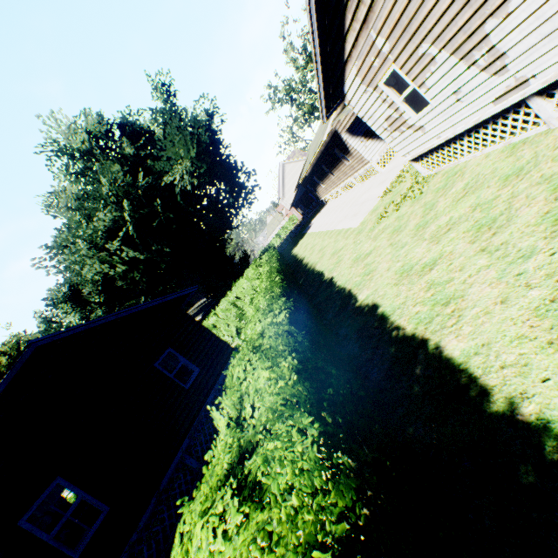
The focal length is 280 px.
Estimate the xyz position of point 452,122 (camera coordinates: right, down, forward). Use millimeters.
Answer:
(4771, -4292, 7652)

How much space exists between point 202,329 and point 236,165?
23.8 meters

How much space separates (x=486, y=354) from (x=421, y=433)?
4.50ft

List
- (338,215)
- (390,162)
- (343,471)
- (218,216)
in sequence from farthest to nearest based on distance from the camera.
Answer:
(218,216) → (338,215) → (390,162) → (343,471)

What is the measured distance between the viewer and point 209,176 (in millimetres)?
35406

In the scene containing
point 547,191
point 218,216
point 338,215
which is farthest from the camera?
point 218,216

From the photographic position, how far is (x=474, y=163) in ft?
26.2

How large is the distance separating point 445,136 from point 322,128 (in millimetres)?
17119

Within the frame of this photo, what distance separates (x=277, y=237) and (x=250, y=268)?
172 ft

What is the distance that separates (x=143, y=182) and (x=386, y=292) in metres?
29.7

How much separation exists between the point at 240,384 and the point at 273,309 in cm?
206

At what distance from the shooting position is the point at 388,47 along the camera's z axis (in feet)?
23.2

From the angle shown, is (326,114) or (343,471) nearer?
(343,471)

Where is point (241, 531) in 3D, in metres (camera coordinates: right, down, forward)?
(-0.25, 1.68, 1.86)

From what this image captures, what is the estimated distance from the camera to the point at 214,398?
1140 centimetres

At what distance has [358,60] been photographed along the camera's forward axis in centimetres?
815

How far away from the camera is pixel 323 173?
1081 inches

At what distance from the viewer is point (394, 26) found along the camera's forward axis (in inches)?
256

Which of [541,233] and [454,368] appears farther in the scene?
[541,233]

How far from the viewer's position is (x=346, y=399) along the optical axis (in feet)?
10.8

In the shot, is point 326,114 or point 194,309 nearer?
point 326,114

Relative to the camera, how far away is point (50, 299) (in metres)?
27.6

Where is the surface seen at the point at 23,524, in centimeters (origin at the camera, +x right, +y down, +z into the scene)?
(-586, 564, 641)
